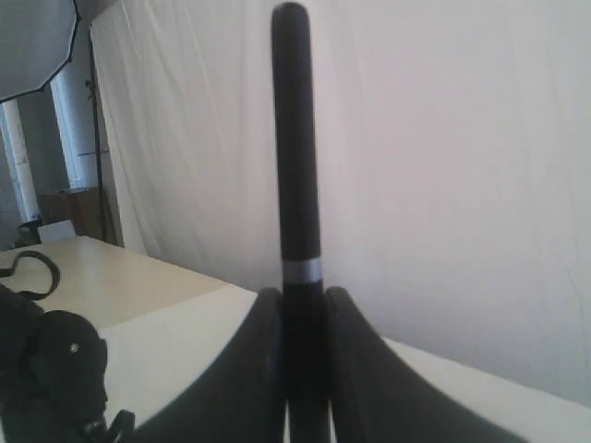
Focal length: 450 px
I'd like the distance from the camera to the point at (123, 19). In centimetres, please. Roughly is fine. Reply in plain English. Somewhere near 174 cm.
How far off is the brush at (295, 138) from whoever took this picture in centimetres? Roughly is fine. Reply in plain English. 9 cm from the camera.
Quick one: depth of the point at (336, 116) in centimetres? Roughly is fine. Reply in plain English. Close to 88 cm.
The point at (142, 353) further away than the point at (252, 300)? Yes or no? no
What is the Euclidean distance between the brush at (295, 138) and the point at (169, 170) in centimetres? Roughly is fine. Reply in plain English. About 161 cm apart.
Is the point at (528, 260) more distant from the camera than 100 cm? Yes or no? no
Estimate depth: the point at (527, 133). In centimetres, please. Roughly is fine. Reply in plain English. The point at (527, 133) sits about 59 cm away.
